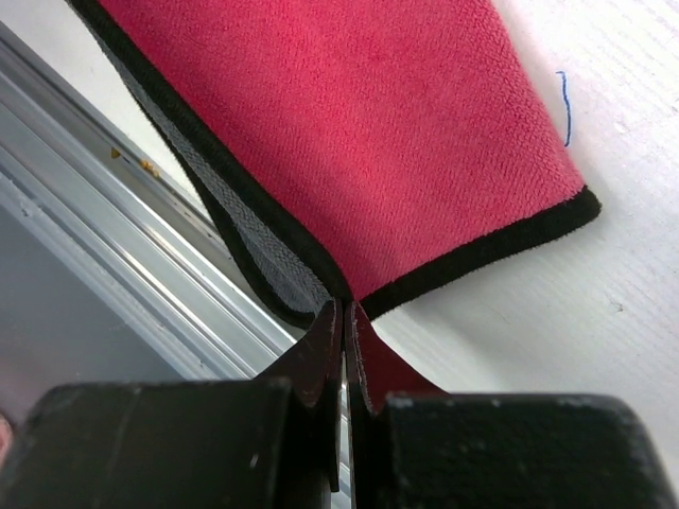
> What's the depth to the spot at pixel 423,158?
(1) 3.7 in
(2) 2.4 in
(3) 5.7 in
(3) 5.7 in
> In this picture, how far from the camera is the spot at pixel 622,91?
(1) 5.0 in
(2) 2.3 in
(1) 5.0 in
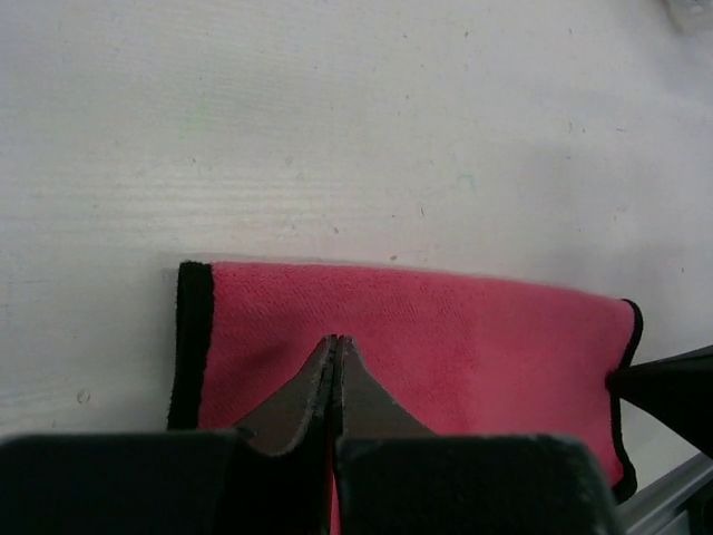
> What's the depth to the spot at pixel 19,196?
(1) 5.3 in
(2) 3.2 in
(1) 5.3 in
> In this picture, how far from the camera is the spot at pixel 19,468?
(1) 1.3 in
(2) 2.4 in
(1) 1.3 in
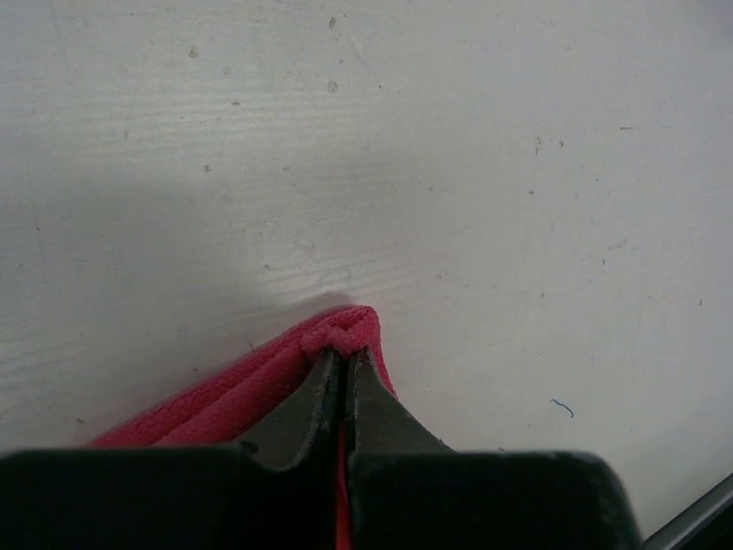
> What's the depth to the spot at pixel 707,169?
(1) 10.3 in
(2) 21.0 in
(1) 10.3 in
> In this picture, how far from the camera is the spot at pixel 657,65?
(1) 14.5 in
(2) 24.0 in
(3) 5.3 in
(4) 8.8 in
(4) 8.8 in
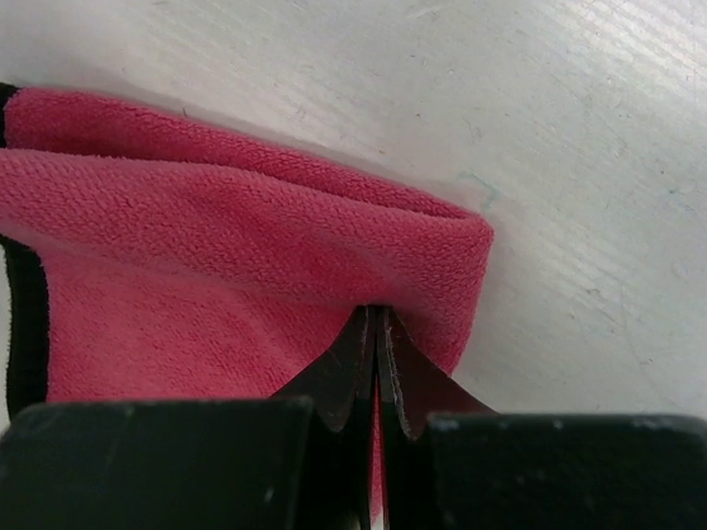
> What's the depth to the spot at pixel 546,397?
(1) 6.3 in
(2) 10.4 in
(1) 6.3 in
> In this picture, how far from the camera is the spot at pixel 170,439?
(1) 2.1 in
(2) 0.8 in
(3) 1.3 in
(3) 1.3 in
